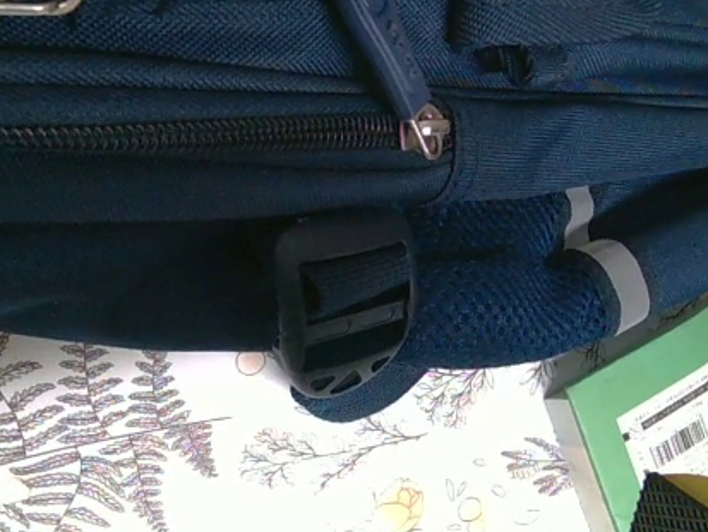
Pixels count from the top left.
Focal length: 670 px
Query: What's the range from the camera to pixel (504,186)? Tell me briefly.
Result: From where the picture was taken, pixel (504,186) is about 157 millimeters away.
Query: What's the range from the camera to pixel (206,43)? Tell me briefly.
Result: From where the picture was taken, pixel (206,43) is about 107 millimeters away.
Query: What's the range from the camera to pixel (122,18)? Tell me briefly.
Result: From where the picture was taken, pixel (122,18) is about 98 millimeters away.
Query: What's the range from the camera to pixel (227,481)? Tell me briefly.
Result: From where the picture was taken, pixel (227,481) is about 180 millimeters away.
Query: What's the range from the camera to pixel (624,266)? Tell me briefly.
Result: From where the picture was taken, pixel (624,266) is about 182 millimeters away.
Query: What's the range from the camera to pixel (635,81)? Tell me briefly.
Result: From where the picture was taken, pixel (635,81) is about 182 millimeters away.
